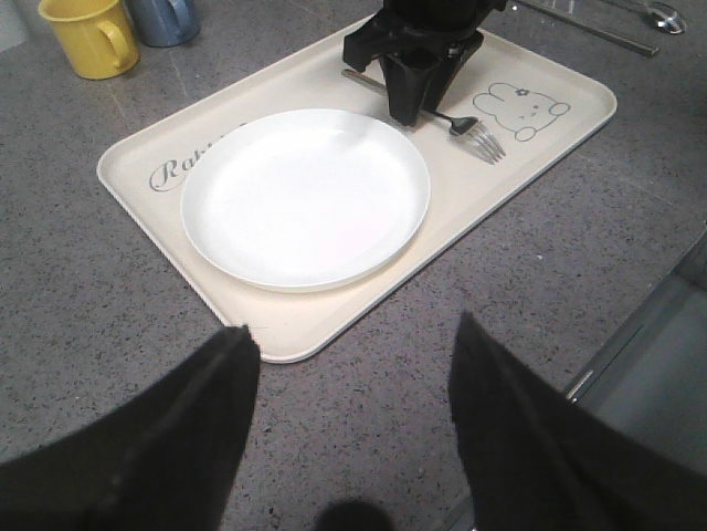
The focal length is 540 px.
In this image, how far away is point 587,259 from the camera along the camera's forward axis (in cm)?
36.9

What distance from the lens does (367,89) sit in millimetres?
507

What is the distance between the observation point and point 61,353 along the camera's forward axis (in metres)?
0.348

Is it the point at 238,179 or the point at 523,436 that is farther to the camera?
the point at 238,179

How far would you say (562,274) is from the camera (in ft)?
1.190

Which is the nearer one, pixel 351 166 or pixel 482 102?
pixel 351 166

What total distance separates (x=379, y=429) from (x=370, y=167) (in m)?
0.207

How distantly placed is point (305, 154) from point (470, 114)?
0.149 meters

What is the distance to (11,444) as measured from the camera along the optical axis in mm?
312

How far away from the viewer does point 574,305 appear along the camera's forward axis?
0.347m

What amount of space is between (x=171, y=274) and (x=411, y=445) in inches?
7.92

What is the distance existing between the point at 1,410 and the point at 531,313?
1.077 ft

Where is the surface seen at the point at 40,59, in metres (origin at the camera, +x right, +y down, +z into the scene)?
(-0.334, -0.193, 0.581)

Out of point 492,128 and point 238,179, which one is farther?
point 492,128

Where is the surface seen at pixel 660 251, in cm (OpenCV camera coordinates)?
(20.7, 0.7, 37.0)

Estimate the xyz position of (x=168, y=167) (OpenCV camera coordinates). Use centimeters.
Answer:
(-15.5, -6.1, 45.3)

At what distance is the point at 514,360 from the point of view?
0.100 metres

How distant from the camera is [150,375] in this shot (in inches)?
13.14

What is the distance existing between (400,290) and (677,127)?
11.00 inches

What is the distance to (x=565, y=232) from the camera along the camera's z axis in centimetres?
38.5

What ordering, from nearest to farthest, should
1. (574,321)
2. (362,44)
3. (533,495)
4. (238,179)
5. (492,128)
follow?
(533,495)
(574,321)
(362,44)
(238,179)
(492,128)

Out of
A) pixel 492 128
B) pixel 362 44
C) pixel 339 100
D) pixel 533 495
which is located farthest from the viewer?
pixel 339 100

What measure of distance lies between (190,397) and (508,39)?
54.5 cm
